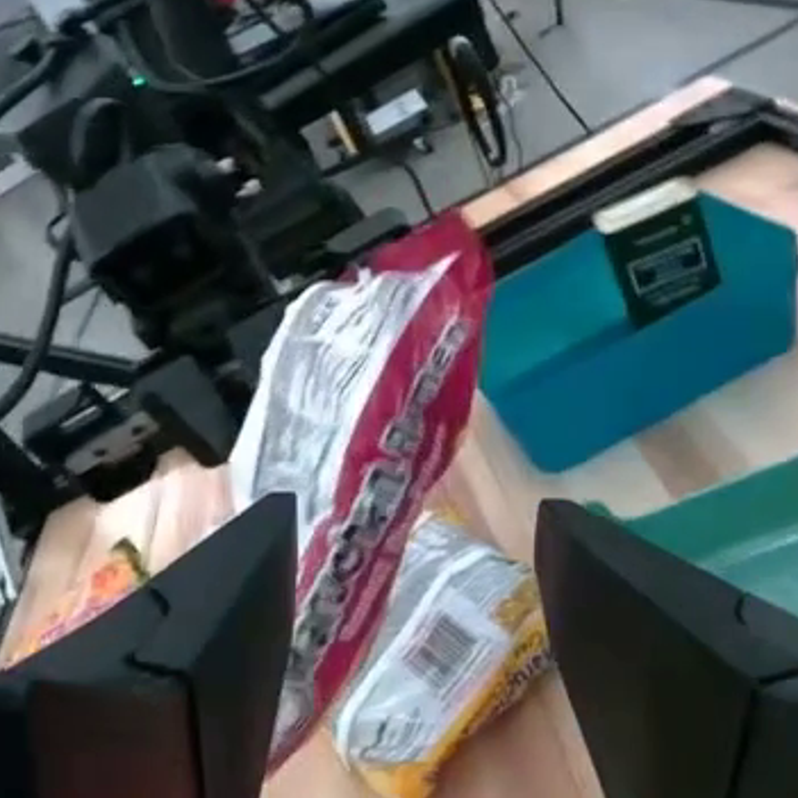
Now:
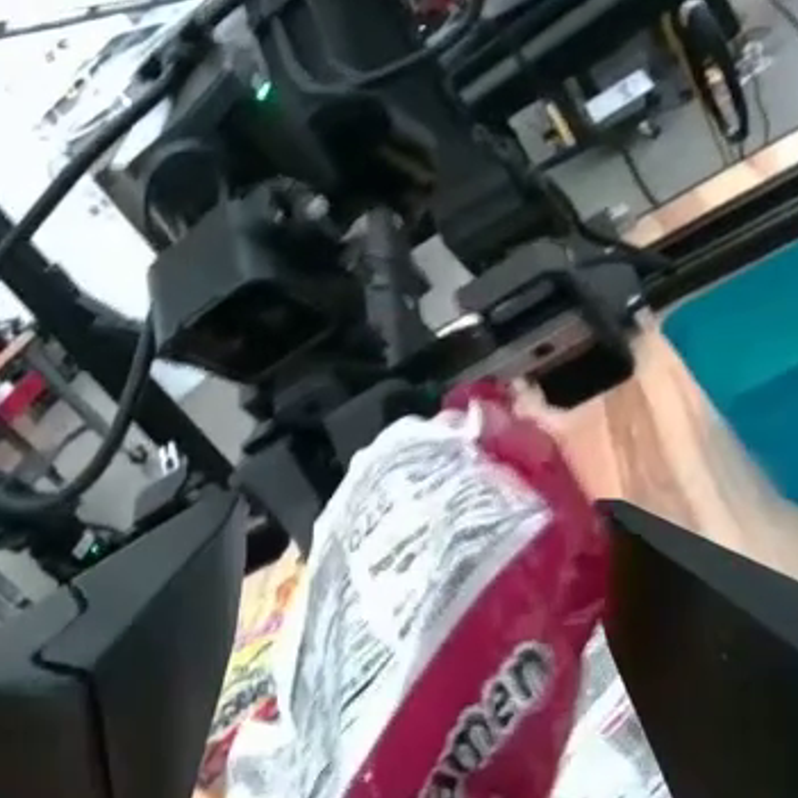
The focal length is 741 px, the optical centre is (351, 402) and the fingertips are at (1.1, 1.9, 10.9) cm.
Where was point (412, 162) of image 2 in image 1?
[249, 154]
